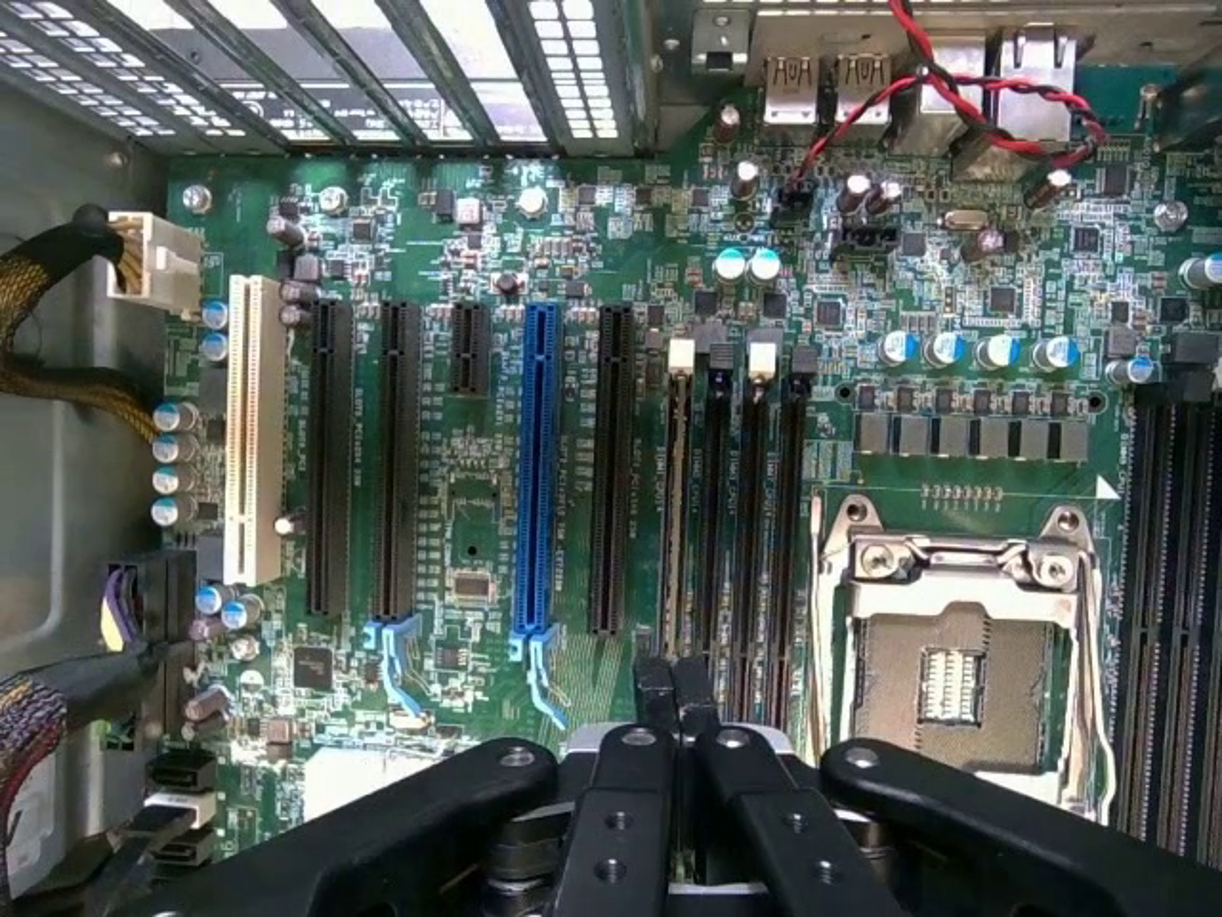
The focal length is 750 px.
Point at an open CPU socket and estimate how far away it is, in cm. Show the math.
Position in the image: (953, 660)
Edge pixels: (814, 650), (1100, 663)
Span in the image = sqrt((1100 - 814)^2 + (663 - 650)^2) = 286 px
Actual span: about 7.5 cm
Depth = focal length * actual span / span in the image = 750 * 7.5 / 286 = 19.7 cm
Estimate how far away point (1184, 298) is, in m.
0.198
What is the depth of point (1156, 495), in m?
0.198
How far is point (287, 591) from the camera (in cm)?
22.2
